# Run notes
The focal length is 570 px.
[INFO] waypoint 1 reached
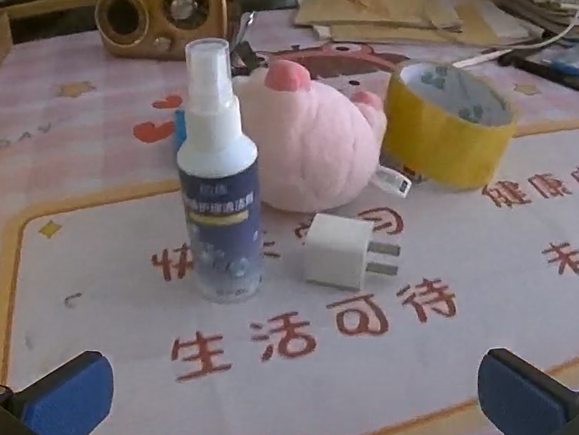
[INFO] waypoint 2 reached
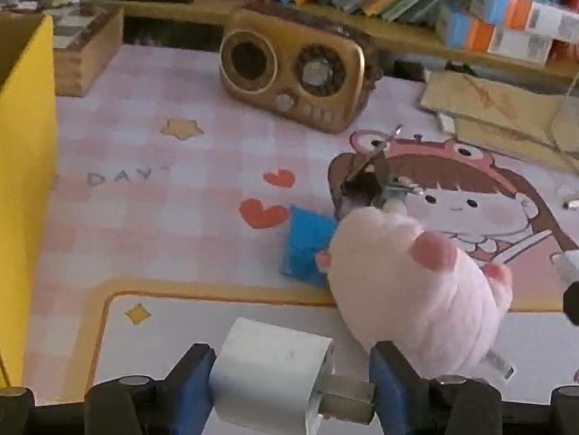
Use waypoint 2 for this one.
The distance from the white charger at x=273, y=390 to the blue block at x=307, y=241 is 20.3 cm.
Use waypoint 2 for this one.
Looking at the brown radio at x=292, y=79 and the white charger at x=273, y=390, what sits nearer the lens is the white charger.
